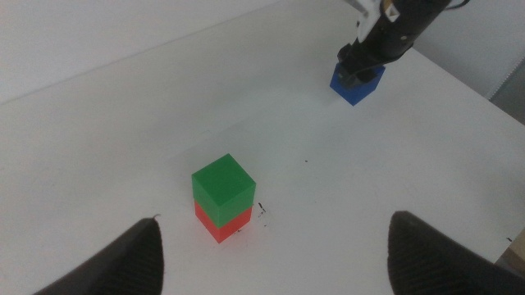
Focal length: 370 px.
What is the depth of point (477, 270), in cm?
8.0
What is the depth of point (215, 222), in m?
0.432
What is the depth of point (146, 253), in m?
0.105
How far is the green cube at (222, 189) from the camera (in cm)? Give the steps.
Actual size ≈ 6.6 cm
Edge pixels: (200, 205), (246, 173)
Apparent size = √((246 - 200)² + (205 - 173)²) = 56 px
Distance from the camera = focal length · actual size / apparent size = 370 · 6.6 / 56 = 43.6 cm
